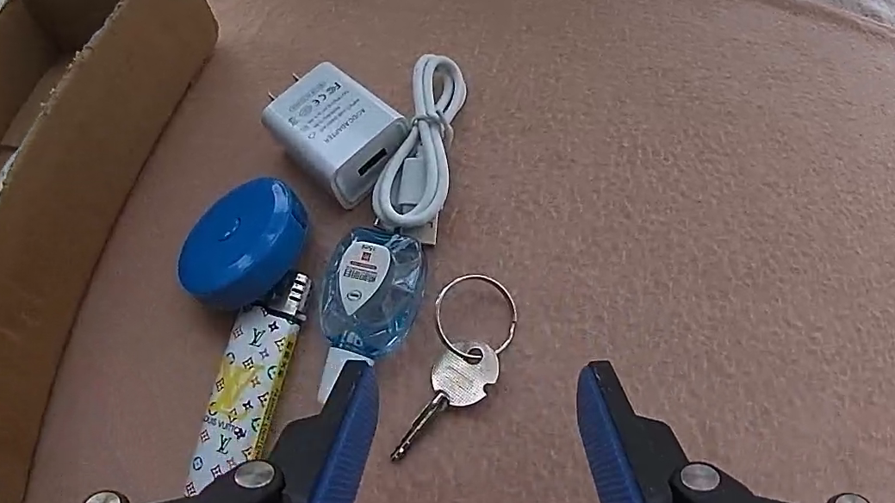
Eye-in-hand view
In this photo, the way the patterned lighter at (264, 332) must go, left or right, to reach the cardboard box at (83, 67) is left.
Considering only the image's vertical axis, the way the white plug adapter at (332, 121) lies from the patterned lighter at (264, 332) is up.
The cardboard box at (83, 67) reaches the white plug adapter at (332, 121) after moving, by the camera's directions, 98 mm right, 24 mm down and 21 mm forward.
